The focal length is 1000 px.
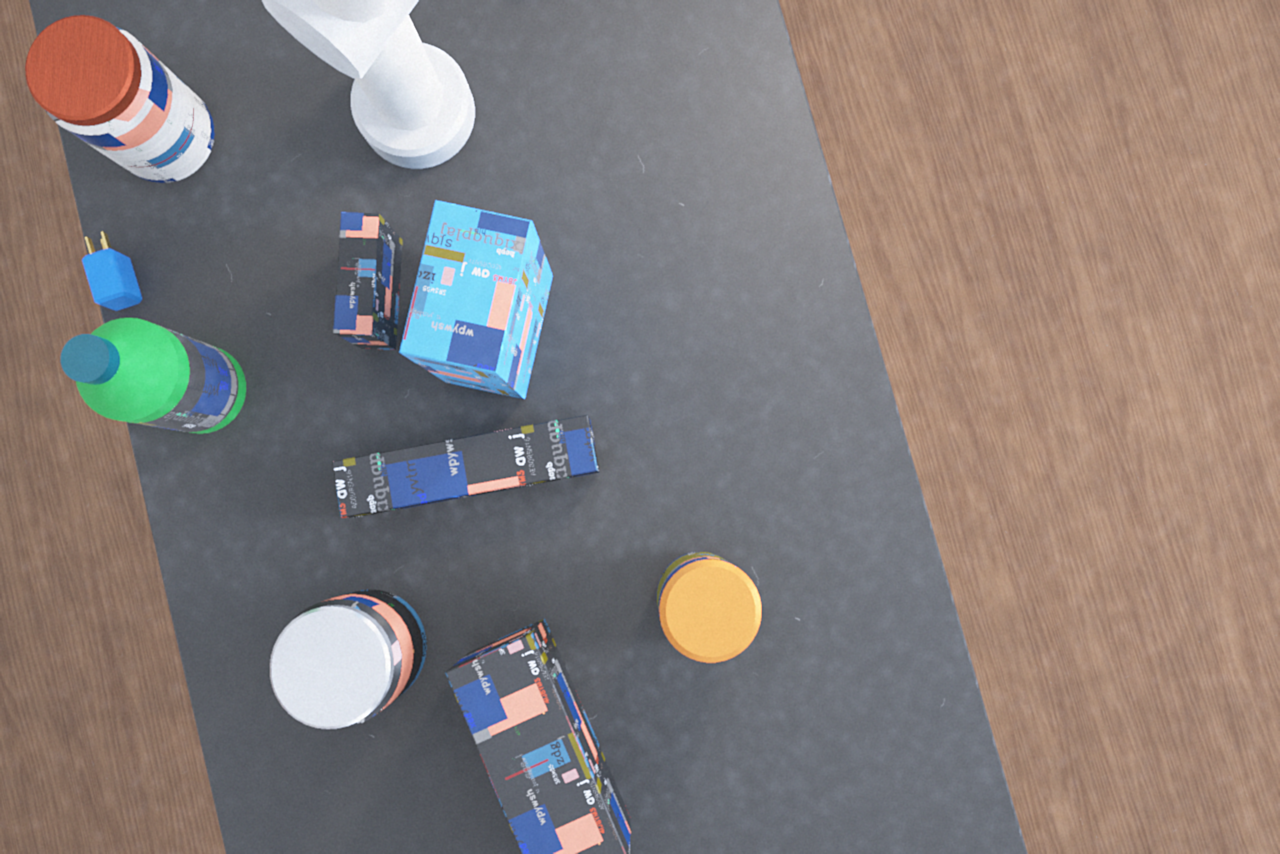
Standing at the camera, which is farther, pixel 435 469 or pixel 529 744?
pixel 435 469

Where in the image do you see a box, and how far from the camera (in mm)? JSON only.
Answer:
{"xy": [465, 467], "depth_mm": 736}

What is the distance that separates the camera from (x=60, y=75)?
2.194 feet

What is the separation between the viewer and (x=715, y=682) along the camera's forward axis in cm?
76.3

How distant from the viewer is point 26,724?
1.365m

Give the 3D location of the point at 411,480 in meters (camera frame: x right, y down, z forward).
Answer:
(-0.167, 0.039, 0.735)

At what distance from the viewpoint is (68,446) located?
1.395 m

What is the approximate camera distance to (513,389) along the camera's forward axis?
71.6cm

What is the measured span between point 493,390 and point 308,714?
26.2cm

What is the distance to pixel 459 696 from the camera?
0.671 m

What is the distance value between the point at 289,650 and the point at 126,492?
875mm

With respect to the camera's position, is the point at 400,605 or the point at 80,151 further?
the point at 80,151

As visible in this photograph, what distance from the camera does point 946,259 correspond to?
1.416 m

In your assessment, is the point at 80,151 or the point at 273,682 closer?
the point at 273,682

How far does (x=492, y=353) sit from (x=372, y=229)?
162 millimetres

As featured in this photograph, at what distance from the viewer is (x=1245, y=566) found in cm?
138.2

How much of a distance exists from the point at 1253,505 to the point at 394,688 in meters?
1.241

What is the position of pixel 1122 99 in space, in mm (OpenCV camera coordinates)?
(690, -468, 1435)
